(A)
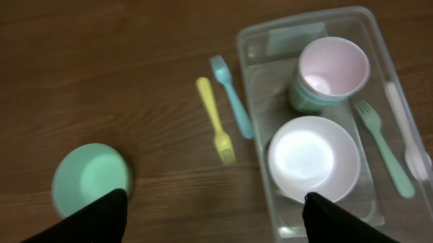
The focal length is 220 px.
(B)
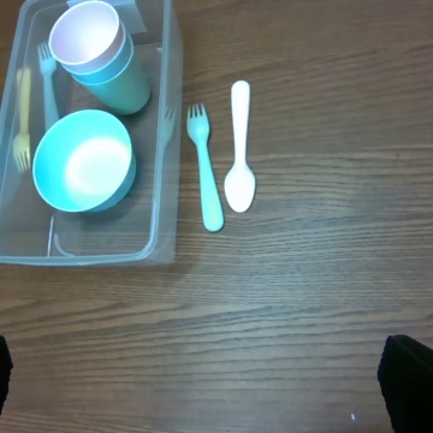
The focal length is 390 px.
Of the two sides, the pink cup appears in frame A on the right.
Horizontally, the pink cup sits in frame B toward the left.
